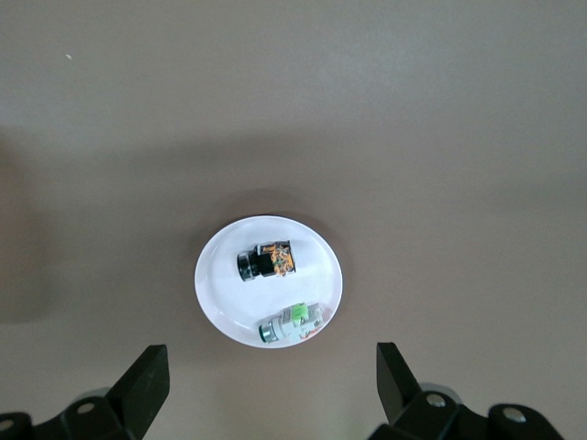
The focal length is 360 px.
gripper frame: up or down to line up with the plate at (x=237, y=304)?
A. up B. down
B.
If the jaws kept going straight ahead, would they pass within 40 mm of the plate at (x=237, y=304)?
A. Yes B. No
B.
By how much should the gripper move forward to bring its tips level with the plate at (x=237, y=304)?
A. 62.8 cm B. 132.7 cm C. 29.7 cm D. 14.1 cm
C.
